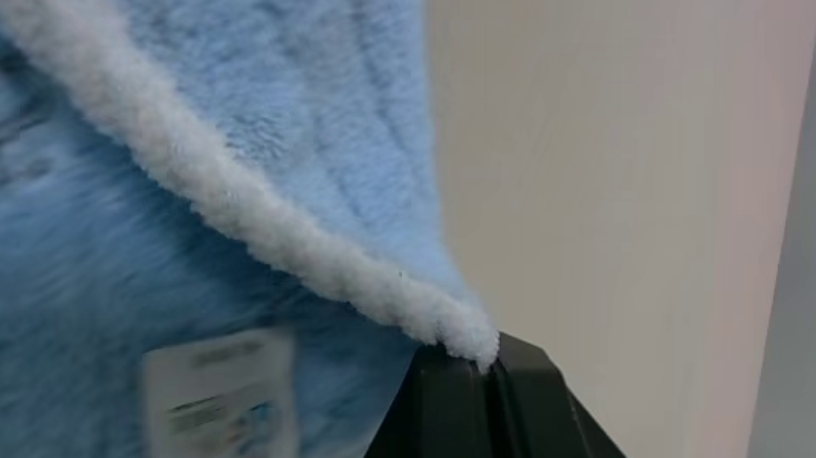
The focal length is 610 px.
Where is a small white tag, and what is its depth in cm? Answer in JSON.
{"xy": [219, 394], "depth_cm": 8.1}
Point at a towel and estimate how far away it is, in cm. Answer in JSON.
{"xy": [161, 180], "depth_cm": 6.8}
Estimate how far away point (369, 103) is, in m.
0.091
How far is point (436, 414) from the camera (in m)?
0.068
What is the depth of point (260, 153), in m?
0.076
